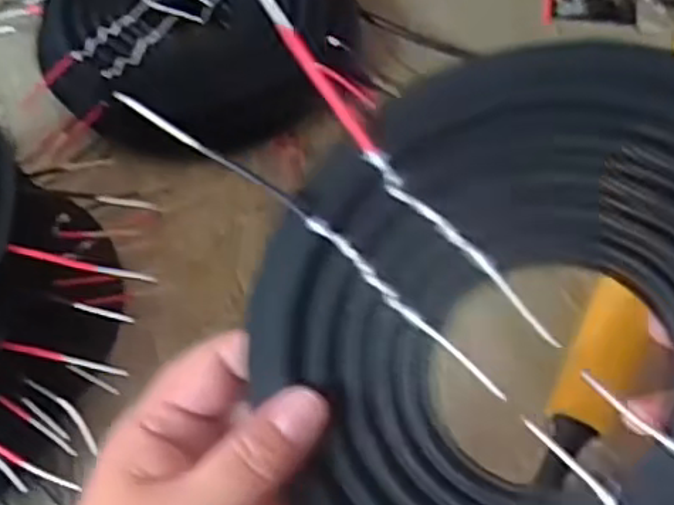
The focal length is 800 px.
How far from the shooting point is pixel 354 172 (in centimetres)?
23.7

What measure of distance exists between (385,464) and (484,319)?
0.625 ft

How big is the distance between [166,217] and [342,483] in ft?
0.895

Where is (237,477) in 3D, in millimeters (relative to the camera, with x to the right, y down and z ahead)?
(-30, 67, 230)

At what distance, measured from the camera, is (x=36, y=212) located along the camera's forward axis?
44.9 cm

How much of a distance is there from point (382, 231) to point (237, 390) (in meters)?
0.071

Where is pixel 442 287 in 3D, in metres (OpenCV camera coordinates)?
(0.030, 0.011, 0.234)

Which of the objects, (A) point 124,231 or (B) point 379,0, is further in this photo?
(B) point 379,0

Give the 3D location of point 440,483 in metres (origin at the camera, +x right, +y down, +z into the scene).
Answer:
(0.031, 0.071, 0.241)

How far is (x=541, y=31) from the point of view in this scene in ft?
1.930

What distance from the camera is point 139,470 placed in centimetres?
23.9

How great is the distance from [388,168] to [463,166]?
0.021 metres

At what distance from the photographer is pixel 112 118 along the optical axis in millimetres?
497

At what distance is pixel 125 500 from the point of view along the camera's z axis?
233mm

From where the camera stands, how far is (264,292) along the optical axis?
25.0 cm

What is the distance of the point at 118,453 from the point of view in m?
0.243

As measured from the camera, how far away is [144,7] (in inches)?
20.75

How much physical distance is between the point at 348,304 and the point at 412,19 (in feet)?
1.268

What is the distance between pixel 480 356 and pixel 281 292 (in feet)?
0.656

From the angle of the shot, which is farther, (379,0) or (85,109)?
(379,0)
